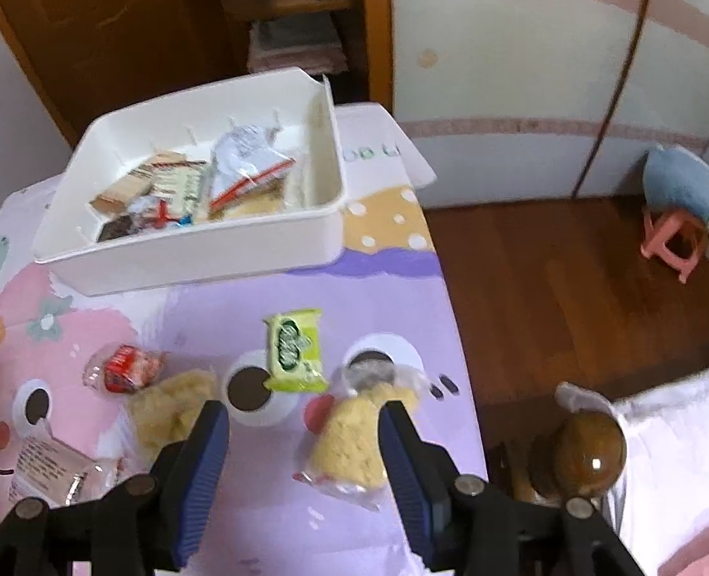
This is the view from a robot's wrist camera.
What is the Euclidean distance between the spot at pixel (208, 73) and the yellow snack bag @ (348, 442)?
=> About 151.1 centimeters.
Is the mat @ (238, 538) less than 40 centimeters from the camera?
=> Yep.
how far is the white bin @ (200, 258) from the spot at pixel (449, 171) in real life
=> About 97.3 centimeters.
Distance of the yellow snack bag @ (348, 442) from camera < 10 centimeters?
=> Nope.
Tell me the distance from the viewpoint to the white bin @ (200, 258).
=> About 32.2 centimeters.
Can you tell how far the spot at pixel (100, 450) is from the camera?
=> About 27.3 centimeters.
Of the spot at pixel (257, 37) and the spot at pixel (187, 142), is the latter farther from the camera?
=> Nope.
